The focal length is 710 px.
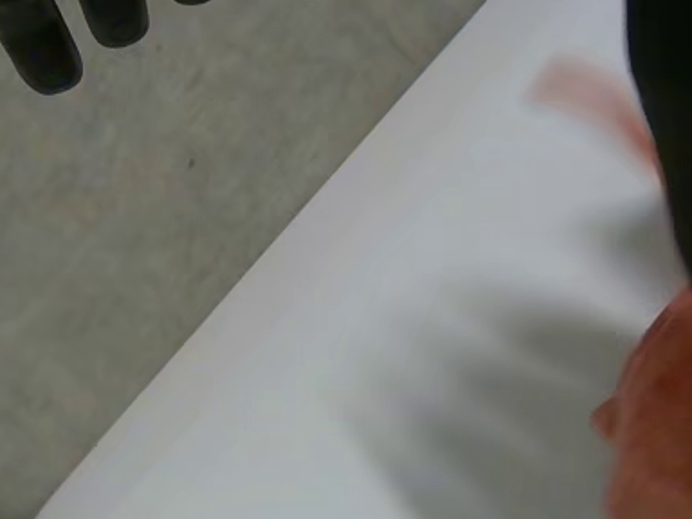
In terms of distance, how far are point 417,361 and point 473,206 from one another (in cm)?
10.0

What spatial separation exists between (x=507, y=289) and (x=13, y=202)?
44.0 centimetres

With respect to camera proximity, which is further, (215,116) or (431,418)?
(215,116)

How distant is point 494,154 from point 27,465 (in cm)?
48.9

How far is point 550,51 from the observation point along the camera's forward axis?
43.1 cm

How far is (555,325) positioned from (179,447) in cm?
28.6

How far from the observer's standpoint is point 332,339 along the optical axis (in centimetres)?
38.7

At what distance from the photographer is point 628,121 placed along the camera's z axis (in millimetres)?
312

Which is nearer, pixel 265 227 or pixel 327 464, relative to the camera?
pixel 327 464

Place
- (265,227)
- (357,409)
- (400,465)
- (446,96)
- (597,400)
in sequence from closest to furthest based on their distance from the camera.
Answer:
(597,400) → (400,465) → (357,409) → (446,96) → (265,227)

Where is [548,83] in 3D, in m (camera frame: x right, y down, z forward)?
(0.114, -0.099, 0.400)

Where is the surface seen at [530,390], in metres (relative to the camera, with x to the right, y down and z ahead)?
(0.063, 0.045, 0.244)

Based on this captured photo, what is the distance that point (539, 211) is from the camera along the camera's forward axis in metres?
0.315

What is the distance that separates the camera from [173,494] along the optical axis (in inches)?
15.97

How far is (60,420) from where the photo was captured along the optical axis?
2.020ft

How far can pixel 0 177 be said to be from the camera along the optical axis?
0.562 meters

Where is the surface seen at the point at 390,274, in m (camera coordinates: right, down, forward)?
(0.024, 0.008, 0.389)

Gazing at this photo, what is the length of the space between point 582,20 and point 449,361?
0.250 m

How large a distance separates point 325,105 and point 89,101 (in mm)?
199

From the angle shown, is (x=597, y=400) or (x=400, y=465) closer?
(x=597, y=400)

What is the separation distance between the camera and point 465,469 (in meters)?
0.240

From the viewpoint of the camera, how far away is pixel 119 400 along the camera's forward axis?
0.626 meters

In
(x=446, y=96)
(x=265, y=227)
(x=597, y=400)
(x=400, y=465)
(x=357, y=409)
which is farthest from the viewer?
(x=265, y=227)
